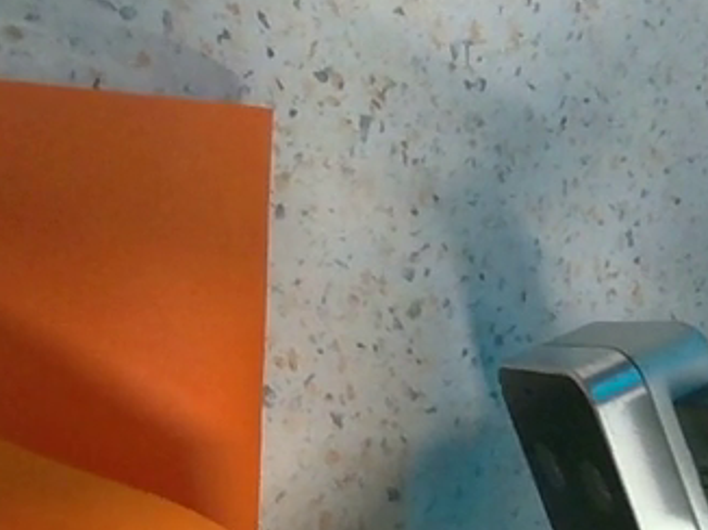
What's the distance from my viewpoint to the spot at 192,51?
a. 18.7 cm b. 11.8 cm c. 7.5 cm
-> b
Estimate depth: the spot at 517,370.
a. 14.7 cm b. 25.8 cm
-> a
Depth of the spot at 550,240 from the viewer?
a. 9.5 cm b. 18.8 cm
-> b
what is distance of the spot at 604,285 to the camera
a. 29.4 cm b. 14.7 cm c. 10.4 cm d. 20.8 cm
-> d
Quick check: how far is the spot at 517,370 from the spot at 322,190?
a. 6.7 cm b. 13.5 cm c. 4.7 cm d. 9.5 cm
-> c
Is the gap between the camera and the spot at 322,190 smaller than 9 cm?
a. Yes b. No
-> b
